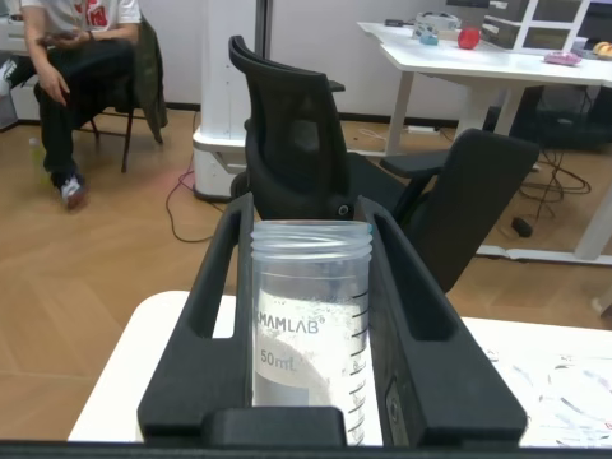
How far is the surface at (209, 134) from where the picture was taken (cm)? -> Approximately 175.7 centimetres.
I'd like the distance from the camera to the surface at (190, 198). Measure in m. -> Looks like 1.875 metres.
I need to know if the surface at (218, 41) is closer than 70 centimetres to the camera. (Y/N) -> N
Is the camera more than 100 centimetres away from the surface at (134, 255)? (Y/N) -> Y
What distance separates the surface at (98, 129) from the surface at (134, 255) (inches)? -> I get 55.9 inches.
